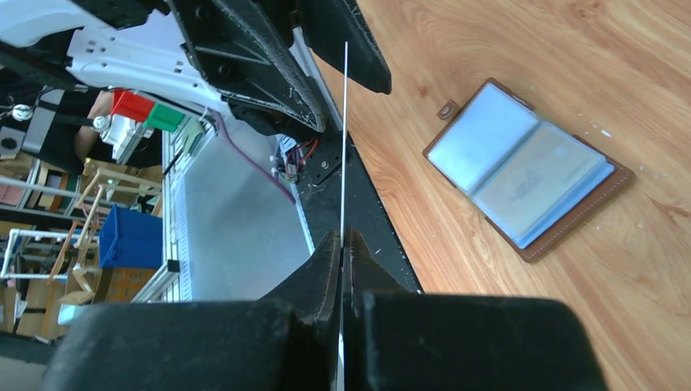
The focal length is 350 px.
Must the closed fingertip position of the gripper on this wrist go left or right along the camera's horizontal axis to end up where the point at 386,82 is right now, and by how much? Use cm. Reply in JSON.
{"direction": "right", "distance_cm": 2.7}

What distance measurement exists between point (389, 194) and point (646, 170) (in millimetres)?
236

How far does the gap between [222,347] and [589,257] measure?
1.034 ft

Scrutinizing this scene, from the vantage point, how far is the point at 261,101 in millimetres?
181

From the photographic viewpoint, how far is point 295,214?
1.729ft

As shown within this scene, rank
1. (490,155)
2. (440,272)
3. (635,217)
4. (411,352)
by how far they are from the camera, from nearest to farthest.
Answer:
(411,352)
(635,217)
(490,155)
(440,272)

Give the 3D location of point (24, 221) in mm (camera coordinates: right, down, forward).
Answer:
(-2943, 262, 3203)

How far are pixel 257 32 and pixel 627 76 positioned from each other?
30.1 centimetres

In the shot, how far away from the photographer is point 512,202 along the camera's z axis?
307 mm

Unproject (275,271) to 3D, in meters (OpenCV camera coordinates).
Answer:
(-0.101, 0.118, 0.529)

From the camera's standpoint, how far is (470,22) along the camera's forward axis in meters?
0.399

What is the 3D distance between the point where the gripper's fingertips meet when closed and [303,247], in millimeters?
355

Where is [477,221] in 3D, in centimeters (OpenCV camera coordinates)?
(13.2, 2.7, 33.8)

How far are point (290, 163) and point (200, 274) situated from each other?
0.318 metres

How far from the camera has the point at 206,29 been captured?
171 millimetres

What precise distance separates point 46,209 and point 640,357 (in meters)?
4.313

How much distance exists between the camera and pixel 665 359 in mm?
229

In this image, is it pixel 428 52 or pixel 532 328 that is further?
pixel 428 52

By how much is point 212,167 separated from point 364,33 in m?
0.684

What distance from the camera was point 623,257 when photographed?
0.255 metres

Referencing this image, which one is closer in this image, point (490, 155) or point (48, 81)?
point (490, 155)

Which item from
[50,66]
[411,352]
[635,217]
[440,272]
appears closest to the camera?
[411,352]

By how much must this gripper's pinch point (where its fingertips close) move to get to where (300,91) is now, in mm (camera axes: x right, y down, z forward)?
(-12, -63, 4)

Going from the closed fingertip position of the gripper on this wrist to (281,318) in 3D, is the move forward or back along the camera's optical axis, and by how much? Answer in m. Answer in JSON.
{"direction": "back", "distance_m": 0.113}

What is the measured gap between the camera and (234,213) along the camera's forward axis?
0.657 m

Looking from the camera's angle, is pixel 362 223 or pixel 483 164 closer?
pixel 483 164

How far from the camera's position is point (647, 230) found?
250mm
